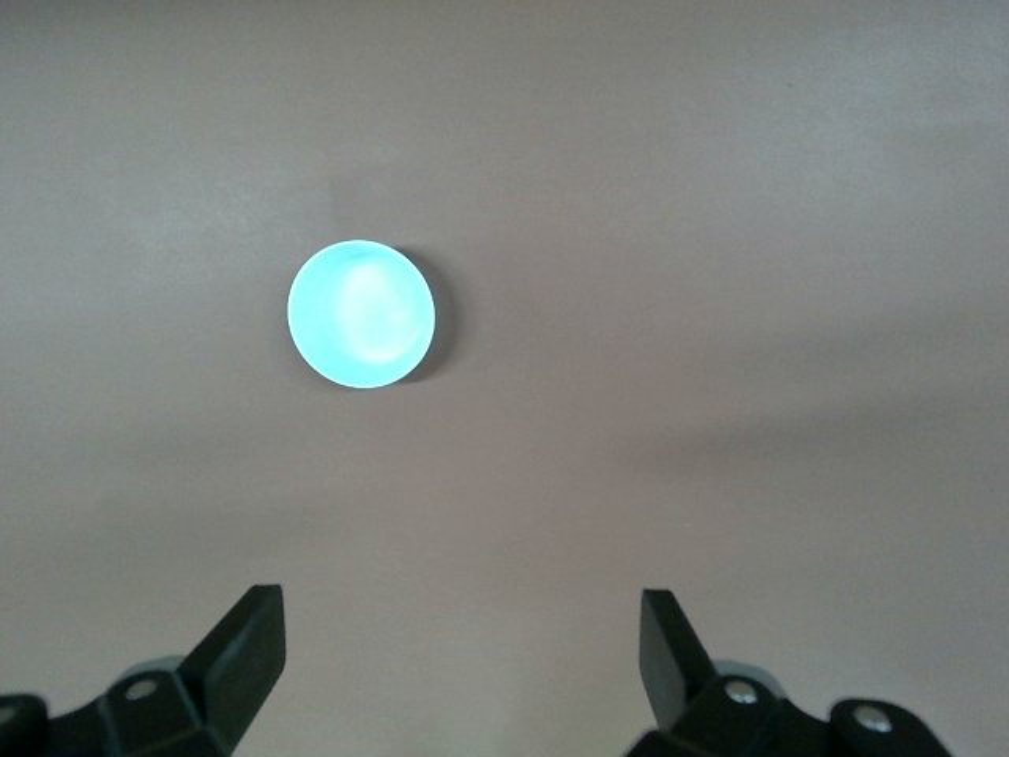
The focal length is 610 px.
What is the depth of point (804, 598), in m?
0.577
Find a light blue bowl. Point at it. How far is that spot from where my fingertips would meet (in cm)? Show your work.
Where the fingertips would meet: pixel (468, 603), depth ≈ 16.4 cm
Light blue bowl: pixel (358, 303), depth ≈ 52.9 cm
Forward = object depth - fingertip depth = 52.9 - 16.4 = 36.5 cm
Right of the fingertips ≈ -11.9 cm
Down from the fingertips ≈ -12.7 cm
Straight-line distance = √(forward² + right² + down²) = √(36.5² + (-11.9)² + (-12.7)²) = 40.4 cm
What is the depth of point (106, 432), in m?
0.566
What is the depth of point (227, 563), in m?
0.590
